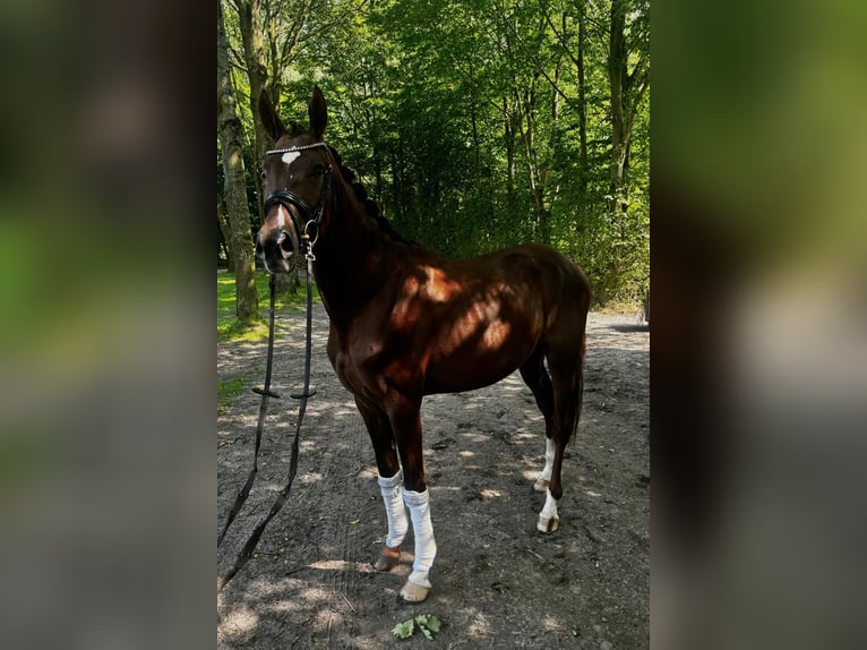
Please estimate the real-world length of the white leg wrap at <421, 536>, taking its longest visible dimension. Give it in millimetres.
It's 380 mm long.

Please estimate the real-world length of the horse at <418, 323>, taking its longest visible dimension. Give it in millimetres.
It's 2082 mm long.

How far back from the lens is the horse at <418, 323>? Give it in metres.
Estimated at 2.192 m.

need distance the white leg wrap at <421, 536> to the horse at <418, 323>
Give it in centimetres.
Straight line: 86.2 cm.

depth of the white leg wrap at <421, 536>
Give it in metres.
Maybe 2.220 m.

